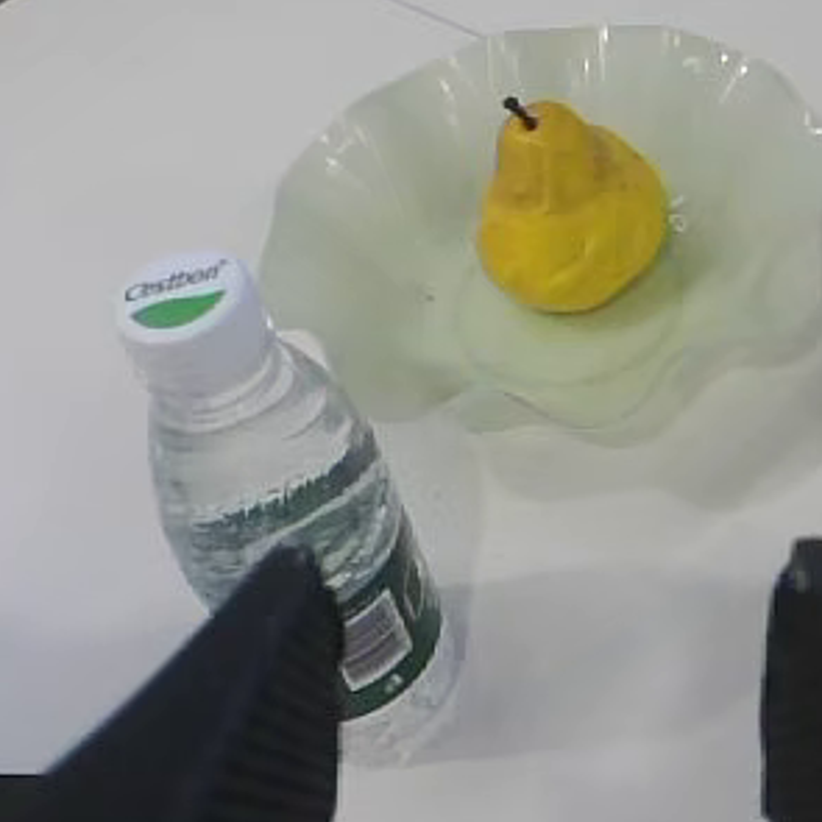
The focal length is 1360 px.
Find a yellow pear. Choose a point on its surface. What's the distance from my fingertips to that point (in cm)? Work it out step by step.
Where the fingertips would meet: pixel (541, 581), depth ≈ 12.1 cm
Yellow pear: pixel (578, 202), depth ≈ 49.3 cm
Ahead = object depth - fingertip depth = 49.3 - 12.1 = 37.2 cm
Right of the fingertips ≈ 1.0 cm
Down from the fingertips ≈ -5.9 cm
Straight-line distance = √(ahead² + right² + down²) = √(37.2² + 1.0² + (-5.9)²) = 37.7 cm
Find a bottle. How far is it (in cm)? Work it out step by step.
Pixel: (266, 461)
Edge pixels: (177, 554), (385, 465)
Size in the image = √((385 - 177)² + (554 - 465)²) = 226 px
Actual size ≈ 5.6 cm
Depth = focal length × actual size / size in the image = 1360 × 5.6 / 226 = 33.7 cm
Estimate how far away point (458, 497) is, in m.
0.485
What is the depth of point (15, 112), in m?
0.716
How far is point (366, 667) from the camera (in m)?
0.381
